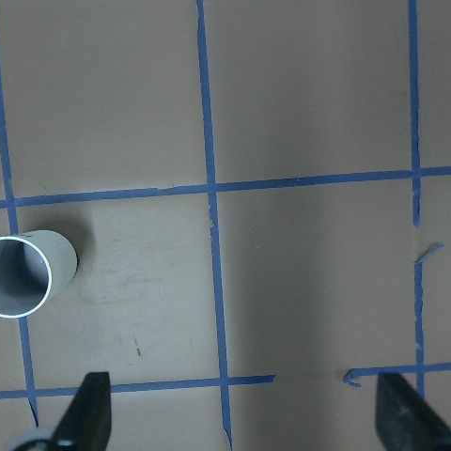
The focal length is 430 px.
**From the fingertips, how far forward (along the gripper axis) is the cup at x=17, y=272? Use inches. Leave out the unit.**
14.0

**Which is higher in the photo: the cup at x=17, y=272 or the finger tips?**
the cup at x=17, y=272

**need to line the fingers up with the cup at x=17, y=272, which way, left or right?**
left

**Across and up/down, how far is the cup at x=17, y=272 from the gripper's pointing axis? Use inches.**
left 9.4 / down 1.3

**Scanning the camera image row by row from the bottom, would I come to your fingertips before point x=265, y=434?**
no

